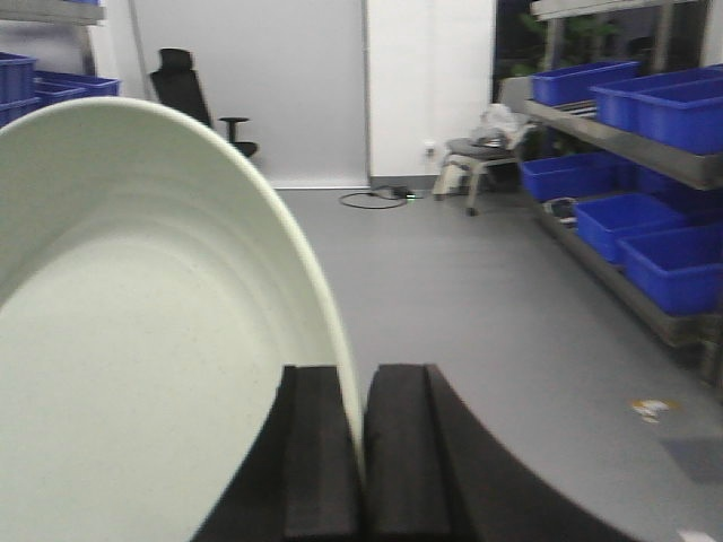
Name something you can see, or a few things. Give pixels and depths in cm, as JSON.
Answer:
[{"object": "pale mint-green plate", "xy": [137, 340], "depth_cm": 17.6}]

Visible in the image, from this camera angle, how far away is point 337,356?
11.2cm

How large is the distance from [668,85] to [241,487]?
101.96 inches

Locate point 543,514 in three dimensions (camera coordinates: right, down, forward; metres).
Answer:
(0.022, 0.031, 0.068)

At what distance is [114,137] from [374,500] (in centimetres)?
13.4

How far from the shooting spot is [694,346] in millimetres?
2058

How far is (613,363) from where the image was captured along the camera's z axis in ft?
6.405

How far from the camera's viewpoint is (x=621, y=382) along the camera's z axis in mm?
1852

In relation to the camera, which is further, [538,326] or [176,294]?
[538,326]

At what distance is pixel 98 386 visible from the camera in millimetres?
179

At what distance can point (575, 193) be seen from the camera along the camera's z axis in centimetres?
330.6

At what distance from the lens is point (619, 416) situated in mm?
1720

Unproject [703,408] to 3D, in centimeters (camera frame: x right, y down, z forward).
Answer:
(105.3, 47.8, 172.6)

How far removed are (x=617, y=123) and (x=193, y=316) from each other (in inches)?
93.44

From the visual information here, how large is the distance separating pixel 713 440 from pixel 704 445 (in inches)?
1.39

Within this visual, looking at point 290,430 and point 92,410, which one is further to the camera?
point 92,410

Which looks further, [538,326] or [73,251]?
[538,326]

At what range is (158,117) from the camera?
155mm
